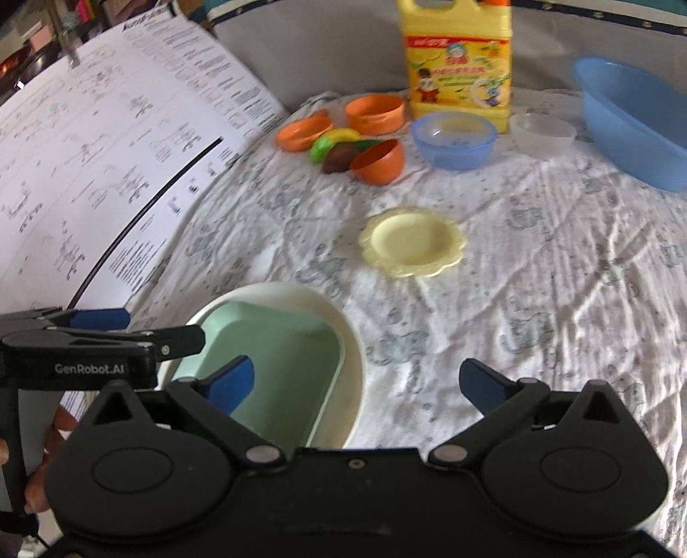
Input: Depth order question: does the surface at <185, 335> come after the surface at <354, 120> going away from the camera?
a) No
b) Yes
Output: a) No
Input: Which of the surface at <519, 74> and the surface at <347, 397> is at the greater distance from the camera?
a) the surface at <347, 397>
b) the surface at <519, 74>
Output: b) the surface at <519, 74>
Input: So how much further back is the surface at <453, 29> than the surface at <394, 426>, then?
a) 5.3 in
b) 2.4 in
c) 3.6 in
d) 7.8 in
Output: c) 3.6 in
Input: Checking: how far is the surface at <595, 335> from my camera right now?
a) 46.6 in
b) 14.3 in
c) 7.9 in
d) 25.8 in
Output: c) 7.9 in
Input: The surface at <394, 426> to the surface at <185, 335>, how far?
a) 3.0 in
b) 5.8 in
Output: b) 5.8 in
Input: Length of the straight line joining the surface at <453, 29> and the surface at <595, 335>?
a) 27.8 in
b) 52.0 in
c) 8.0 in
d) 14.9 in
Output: d) 14.9 in
